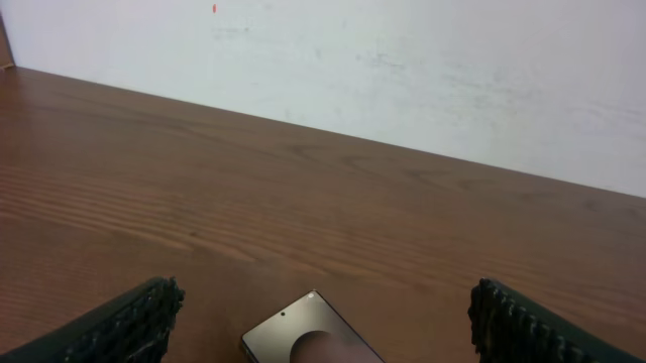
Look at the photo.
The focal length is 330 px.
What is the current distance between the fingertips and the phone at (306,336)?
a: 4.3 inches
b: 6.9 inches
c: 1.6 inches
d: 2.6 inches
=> b
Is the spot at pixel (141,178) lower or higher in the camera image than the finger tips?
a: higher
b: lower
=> a
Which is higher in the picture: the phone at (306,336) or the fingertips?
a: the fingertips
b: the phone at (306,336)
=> a
